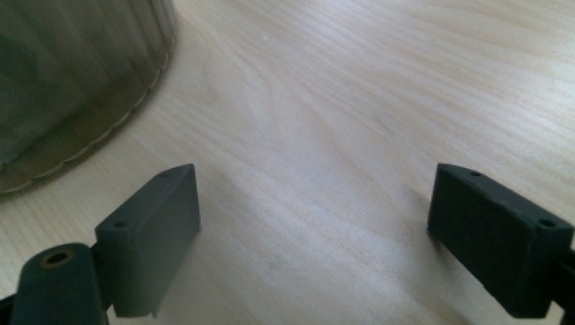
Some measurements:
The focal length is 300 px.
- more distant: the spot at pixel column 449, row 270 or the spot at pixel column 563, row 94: the spot at pixel column 563, row 94
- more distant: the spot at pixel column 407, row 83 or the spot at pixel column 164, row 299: the spot at pixel column 407, row 83
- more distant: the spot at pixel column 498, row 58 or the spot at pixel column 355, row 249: the spot at pixel column 498, row 58
